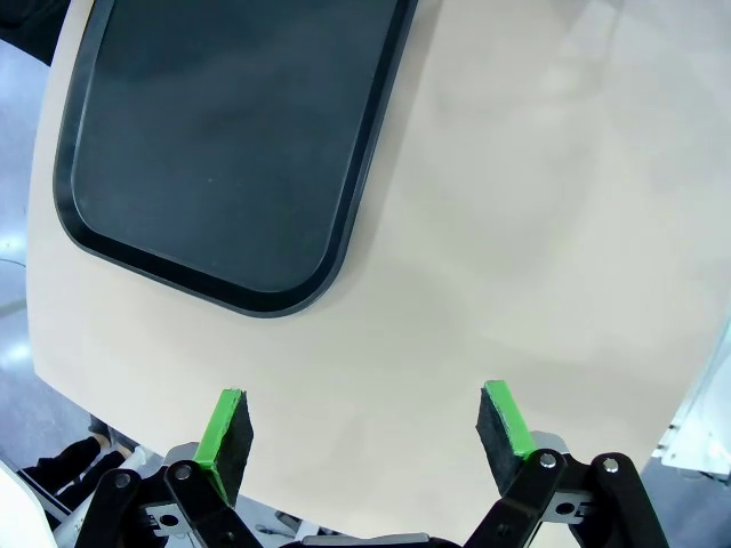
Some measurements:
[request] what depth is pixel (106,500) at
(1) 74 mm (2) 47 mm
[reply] (1)
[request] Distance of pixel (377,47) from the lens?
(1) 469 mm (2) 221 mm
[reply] (2)
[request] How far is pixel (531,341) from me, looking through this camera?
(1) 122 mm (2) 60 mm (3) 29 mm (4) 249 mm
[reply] (4)
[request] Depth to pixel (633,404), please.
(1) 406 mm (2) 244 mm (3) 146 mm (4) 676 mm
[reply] (2)
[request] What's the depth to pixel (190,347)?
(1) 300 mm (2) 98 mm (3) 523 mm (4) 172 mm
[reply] (1)
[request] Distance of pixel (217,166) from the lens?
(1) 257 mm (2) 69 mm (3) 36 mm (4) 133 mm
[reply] (1)
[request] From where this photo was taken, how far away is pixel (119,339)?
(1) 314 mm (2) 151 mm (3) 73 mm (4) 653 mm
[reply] (1)
